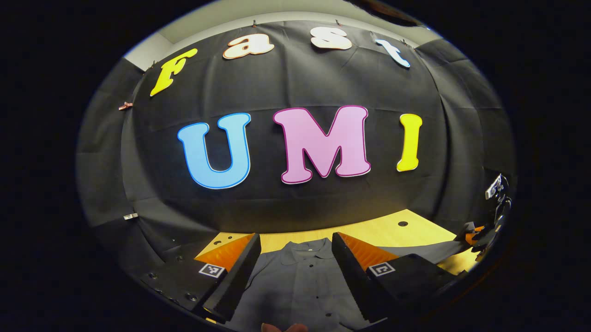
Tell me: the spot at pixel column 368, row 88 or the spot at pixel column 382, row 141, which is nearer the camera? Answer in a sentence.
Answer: The spot at pixel column 368, row 88 is closest.
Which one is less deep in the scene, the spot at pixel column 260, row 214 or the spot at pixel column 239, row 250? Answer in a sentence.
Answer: Pretty sure it's the spot at pixel column 239, row 250.
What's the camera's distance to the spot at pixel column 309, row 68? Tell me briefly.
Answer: Looks like 43.4 cm.
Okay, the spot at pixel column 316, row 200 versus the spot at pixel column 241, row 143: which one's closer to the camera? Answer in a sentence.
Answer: The spot at pixel column 241, row 143 is in front.
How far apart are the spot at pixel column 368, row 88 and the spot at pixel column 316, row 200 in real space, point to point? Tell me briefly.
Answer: About 56.3 cm apart.
